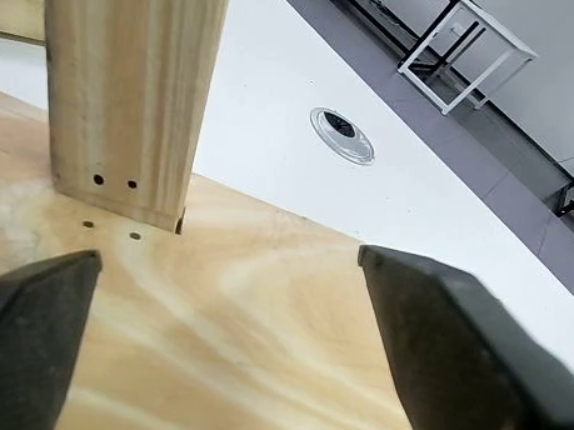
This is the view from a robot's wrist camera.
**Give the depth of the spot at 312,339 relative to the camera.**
around 140 millimetres

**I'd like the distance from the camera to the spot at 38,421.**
around 65 millimetres

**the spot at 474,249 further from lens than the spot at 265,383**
yes

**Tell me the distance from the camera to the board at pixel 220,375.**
around 113 millimetres

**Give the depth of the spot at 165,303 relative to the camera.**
around 116 millimetres

